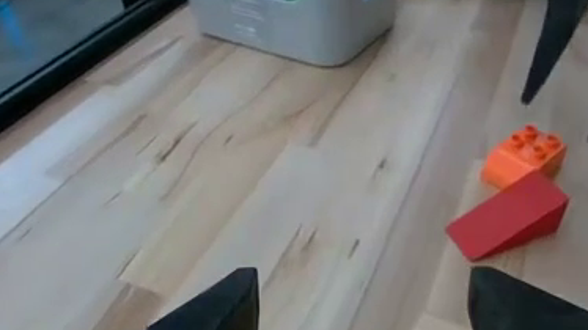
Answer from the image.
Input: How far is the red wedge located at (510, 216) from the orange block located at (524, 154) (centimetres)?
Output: It's about 5.2 cm.
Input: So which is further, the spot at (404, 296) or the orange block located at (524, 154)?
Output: My answer is the orange block located at (524, 154).
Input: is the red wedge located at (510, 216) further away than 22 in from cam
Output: nope
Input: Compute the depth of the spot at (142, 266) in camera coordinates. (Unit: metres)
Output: Around 0.299 m.
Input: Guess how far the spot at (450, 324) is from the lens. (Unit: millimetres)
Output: That's 234 mm.
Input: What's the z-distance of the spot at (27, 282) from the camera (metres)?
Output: Looks like 0.297 m.
